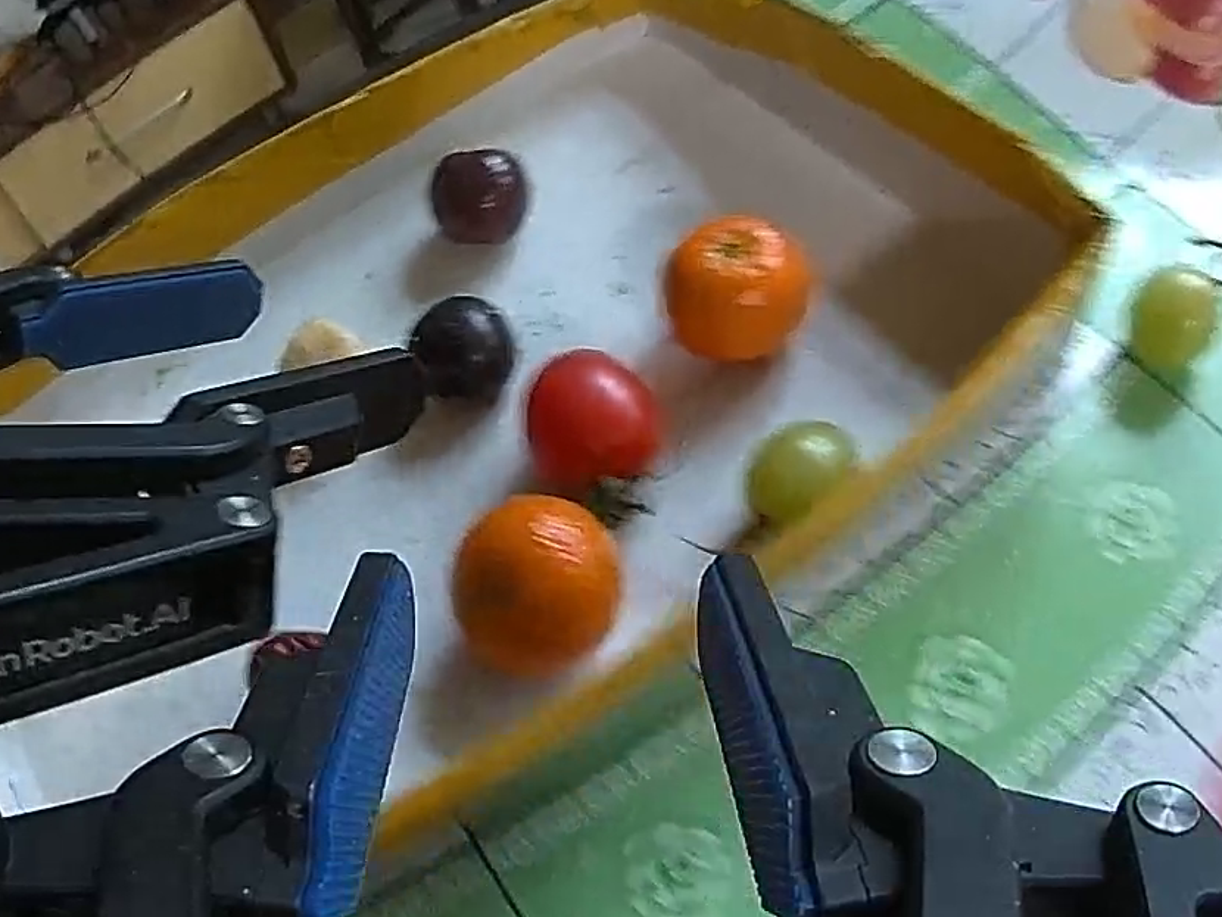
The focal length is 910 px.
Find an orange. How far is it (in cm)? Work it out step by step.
Location: (536, 579)
Endpoints: (535, 495), (535, 674)
Apparent size = 674 - 495 = 179 px
Real size ≈ 3.6 cm
Distance from the camera = focal length * real size / apparent size = 910 * 3.6 / 179 = 18.3 cm
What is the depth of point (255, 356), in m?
0.261
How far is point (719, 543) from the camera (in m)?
0.194
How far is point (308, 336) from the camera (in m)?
0.228
